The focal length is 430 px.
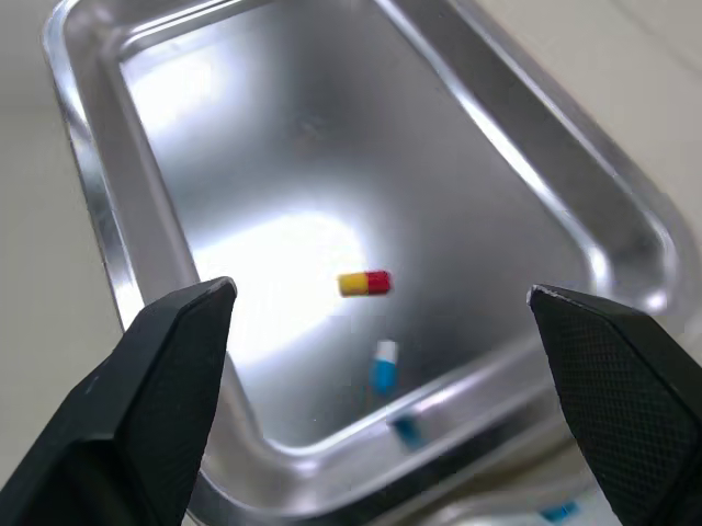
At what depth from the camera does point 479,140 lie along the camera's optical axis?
0.709 feet

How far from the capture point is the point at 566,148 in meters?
0.188

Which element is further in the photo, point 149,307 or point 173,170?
point 173,170

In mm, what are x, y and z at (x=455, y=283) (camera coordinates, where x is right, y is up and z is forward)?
(45, -8, 187)

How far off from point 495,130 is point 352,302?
114 mm

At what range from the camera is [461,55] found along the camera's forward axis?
22.7 cm

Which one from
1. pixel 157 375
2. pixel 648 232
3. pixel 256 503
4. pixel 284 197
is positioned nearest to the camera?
pixel 157 375

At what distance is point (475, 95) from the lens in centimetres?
22.3

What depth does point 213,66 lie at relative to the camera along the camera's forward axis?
0.807ft

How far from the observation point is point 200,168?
0.705 feet

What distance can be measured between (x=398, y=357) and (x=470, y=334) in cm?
3.1

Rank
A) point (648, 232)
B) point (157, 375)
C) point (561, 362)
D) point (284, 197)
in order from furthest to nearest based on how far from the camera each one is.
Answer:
point (284, 197)
point (648, 232)
point (561, 362)
point (157, 375)

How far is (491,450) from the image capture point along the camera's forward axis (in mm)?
138

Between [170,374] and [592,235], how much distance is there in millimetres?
184

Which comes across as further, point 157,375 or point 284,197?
point 284,197

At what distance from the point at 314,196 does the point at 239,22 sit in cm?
14.0

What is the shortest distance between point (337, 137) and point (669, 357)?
0.184m

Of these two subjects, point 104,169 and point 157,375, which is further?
point 104,169

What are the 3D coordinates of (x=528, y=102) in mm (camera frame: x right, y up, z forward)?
(82, 76, 198)

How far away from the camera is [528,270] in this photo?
189 mm

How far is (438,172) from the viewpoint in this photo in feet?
0.688

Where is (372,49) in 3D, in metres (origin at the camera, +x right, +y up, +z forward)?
(0.012, 0.125, 0.248)

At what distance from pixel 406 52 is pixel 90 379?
0.242 meters
